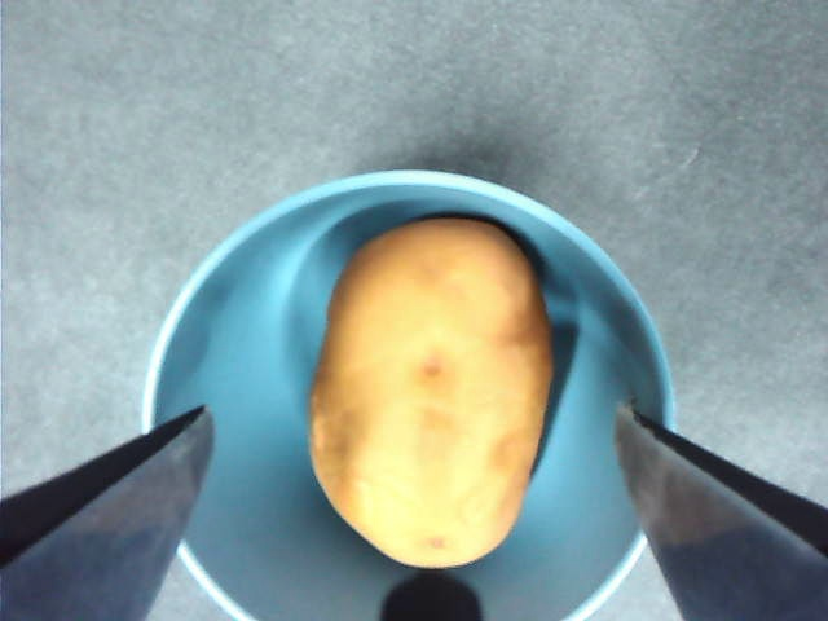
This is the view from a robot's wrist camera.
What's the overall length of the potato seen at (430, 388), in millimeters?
87 mm.
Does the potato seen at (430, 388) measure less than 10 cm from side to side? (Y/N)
Y
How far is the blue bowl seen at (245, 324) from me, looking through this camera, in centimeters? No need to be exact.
Roughly 15 cm from the viewpoint.
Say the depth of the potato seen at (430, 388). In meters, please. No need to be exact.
Around 0.13 m.
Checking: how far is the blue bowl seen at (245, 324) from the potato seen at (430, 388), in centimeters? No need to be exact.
I'd say 6 cm.
